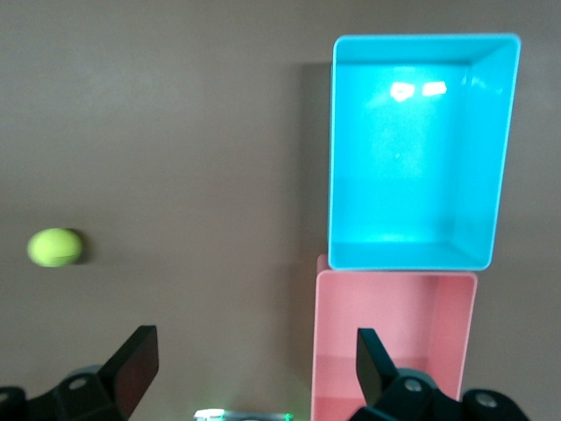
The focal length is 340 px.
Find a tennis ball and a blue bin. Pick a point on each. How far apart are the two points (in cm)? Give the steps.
Tennis ball: pixel (55, 246), depth ≈ 56.2 cm
Blue bin: pixel (419, 149), depth ≈ 55.5 cm
Offset across the image ≈ 62.5 cm
Depth offset = 56.2 - 55.5 = 0.7 cm
Straight-line distance = √(offset across the image² + depth offset²) = √(62.5² + 0.7²) = 62.5 cm
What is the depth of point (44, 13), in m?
0.52
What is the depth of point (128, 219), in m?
0.59
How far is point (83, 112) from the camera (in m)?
0.55
